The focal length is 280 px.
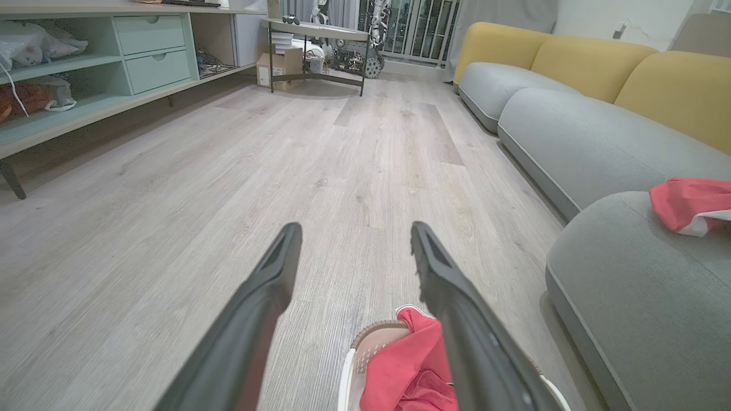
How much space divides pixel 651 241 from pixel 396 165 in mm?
958

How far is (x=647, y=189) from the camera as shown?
722mm

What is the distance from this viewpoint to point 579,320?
546mm

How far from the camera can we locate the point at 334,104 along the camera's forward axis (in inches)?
81.44

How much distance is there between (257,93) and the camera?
2.045m

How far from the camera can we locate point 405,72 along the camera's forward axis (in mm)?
3683

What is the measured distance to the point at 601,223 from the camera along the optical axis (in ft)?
1.819

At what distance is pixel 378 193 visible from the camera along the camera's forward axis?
1.094 metres

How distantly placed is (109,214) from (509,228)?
1.312 meters

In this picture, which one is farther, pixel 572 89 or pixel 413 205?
pixel 572 89

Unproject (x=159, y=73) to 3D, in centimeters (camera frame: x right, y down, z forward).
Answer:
(-93.9, -56.5, 125.5)

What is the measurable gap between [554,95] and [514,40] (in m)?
1.504

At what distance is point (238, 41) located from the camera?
1.849 meters

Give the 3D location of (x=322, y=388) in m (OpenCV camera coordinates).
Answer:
(-0.073, 0.353, 0.501)

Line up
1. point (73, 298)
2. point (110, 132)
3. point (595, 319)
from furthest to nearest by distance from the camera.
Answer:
point (110, 132) > point (73, 298) > point (595, 319)

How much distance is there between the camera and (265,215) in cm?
89.7

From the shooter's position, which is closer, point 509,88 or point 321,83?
point 509,88

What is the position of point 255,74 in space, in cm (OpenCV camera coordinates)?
(-93.1, -105.5, 239.7)

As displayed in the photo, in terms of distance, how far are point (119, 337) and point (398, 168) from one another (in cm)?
109.3

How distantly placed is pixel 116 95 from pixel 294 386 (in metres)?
1.358

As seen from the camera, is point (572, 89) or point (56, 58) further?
point (572, 89)

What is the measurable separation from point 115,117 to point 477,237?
1850 mm

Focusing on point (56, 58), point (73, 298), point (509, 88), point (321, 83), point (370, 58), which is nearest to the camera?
point (73, 298)
